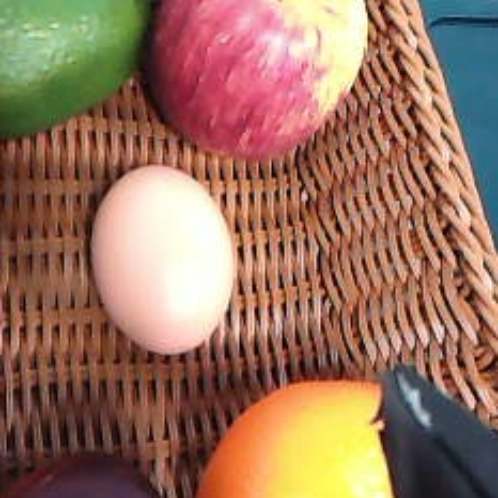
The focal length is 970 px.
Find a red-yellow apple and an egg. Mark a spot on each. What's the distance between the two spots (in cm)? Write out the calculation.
Red-yellow apple: pixel (261, 22), depth ≈ 30.0 cm
Egg: pixel (161, 236), depth ≈ 29.4 cm
Offset in the image plane ≈ 7.3 cm
Depth offset = 30.0 - 29.4 = 0.6 cm
Total distance = √(offset in the image plane² + depth offset²) = √(7.3² + 0.6²) = 7.3 cm
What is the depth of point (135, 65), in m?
0.33
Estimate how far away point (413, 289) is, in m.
0.32
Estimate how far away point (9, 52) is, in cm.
29.2
